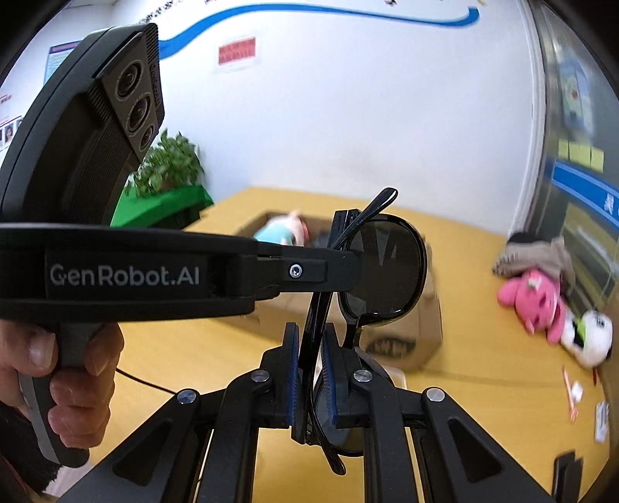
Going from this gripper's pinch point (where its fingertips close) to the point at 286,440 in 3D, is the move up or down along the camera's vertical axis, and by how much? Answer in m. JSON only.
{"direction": "down", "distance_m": 0.193}

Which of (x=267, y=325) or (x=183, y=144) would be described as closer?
(x=267, y=325)

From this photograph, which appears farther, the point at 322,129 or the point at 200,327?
the point at 322,129

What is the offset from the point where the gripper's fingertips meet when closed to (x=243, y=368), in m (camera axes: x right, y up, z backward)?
(-0.102, -0.125, -0.218)

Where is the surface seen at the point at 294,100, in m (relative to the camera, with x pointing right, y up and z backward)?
(-0.052, 0.740, -0.867)

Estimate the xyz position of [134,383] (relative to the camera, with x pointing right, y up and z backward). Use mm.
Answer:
(-295, -200, -293)

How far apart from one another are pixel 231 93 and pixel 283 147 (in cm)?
42.8

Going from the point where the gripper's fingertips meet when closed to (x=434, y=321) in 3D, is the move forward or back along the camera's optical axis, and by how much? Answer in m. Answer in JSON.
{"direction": "forward", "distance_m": 0.190}

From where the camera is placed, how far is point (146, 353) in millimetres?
346

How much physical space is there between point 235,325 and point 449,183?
0.96 metres

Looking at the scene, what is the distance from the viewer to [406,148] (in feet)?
2.71

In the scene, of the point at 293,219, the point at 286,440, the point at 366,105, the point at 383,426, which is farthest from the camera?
the point at 366,105

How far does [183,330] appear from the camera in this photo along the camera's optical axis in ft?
1.32

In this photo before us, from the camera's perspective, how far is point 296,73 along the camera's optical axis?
0.79 m

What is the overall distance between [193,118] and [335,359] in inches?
57.68

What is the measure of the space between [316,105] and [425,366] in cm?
101.6

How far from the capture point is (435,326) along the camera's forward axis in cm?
31.0

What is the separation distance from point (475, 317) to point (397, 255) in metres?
0.48

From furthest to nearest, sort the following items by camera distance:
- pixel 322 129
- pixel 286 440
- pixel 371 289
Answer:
1. pixel 322 129
2. pixel 286 440
3. pixel 371 289

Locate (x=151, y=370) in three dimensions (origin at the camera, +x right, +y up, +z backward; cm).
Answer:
(-26.9, -17.9, -32.0)

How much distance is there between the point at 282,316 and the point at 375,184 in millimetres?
823

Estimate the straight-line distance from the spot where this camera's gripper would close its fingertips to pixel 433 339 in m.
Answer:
0.24

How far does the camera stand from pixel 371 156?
900 mm

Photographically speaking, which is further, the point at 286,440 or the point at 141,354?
the point at 141,354

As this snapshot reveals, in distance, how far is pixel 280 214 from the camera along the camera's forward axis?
2.140 feet

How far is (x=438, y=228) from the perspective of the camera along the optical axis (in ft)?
2.69

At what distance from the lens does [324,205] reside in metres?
0.94
